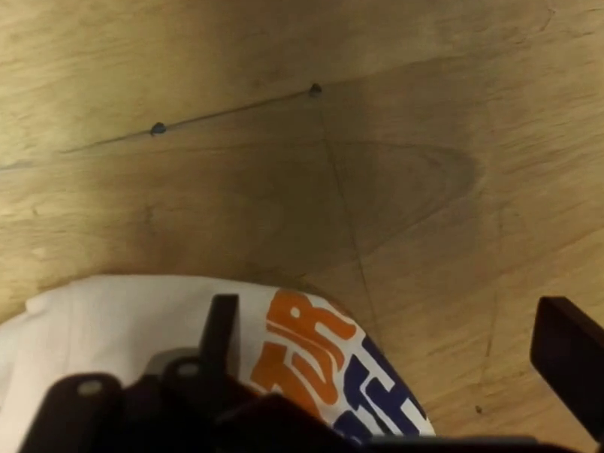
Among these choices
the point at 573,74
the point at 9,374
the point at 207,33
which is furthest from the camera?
the point at 573,74

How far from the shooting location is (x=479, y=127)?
259 mm

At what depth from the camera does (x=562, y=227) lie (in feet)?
0.91

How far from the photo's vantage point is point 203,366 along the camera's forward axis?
0.12m

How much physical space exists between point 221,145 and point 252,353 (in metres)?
0.09

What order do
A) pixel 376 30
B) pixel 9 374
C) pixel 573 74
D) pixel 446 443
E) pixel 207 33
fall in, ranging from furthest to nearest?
pixel 573 74 → pixel 376 30 → pixel 207 33 → pixel 9 374 → pixel 446 443

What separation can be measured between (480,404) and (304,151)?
151 millimetres

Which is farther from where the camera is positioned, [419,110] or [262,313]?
[419,110]

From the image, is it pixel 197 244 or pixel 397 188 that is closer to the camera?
pixel 197 244

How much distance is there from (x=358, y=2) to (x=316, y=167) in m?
0.07

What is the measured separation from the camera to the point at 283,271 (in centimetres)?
23.6

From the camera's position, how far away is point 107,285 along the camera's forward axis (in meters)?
0.20

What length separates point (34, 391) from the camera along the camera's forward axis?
190mm

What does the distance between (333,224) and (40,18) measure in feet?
0.46

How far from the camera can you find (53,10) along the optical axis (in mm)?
203

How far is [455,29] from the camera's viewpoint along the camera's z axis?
0.828 feet

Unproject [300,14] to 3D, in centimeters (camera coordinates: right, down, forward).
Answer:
(-0.1, -8.8, 23.1)

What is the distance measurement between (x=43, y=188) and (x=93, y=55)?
0.05 m

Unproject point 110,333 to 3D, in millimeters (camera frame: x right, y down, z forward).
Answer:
(-70, 39, 197)

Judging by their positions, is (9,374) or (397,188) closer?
(9,374)

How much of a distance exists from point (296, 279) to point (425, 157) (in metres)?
0.08

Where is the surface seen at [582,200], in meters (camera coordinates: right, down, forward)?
(0.139, -0.013, 0.279)

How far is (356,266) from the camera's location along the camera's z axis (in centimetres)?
24.6
